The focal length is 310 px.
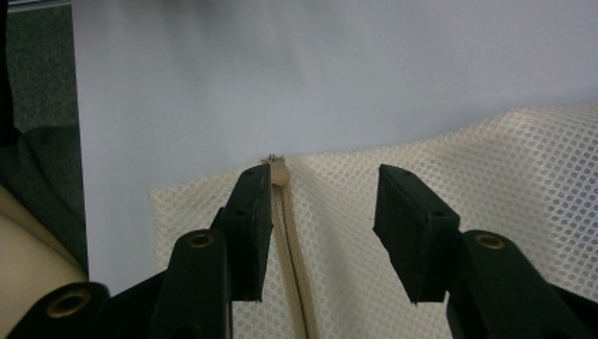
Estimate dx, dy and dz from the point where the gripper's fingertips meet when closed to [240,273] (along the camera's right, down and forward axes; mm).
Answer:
(-23, 19, -38)

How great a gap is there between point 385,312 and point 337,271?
0.098 feet

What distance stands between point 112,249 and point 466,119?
0.716 feet

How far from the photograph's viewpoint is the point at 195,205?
16.6 cm

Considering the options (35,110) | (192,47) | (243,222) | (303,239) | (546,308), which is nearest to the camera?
(546,308)

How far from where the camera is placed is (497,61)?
0.21 metres

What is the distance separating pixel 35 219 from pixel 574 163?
13.46 inches

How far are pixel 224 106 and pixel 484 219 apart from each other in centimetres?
15.7

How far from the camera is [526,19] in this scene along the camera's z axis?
0.23 metres

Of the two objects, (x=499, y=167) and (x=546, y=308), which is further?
(x=499, y=167)

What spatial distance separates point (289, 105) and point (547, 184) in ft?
0.47

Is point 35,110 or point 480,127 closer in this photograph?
point 480,127

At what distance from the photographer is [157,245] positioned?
16.0cm

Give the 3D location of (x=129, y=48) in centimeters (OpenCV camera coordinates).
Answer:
(-10.8, -7.7, 19.5)

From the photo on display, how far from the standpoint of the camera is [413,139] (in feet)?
0.61

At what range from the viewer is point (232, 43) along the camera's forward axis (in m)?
0.20

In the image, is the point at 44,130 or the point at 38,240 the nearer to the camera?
the point at 38,240

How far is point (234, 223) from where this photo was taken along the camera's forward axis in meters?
0.07

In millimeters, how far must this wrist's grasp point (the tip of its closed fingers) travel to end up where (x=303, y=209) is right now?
53

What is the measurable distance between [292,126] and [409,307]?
11.5cm

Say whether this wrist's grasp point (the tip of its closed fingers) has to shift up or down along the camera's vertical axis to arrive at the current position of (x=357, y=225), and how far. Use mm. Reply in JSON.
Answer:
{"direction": "down", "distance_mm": 23}

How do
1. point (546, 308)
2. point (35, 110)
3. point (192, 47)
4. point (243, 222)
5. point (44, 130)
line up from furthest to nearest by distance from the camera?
point (35, 110)
point (44, 130)
point (192, 47)
point (243, 222)
point (546, 308)

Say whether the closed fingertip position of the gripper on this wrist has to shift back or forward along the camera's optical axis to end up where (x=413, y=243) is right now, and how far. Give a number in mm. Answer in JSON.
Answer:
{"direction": "back", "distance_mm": 37}

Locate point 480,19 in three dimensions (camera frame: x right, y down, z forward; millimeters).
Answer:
(133, -110, 223)

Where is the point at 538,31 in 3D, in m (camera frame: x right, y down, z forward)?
(0.175, -0.100, 0.222)

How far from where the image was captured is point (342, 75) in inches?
7.82

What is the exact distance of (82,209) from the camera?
23.1 centimetres
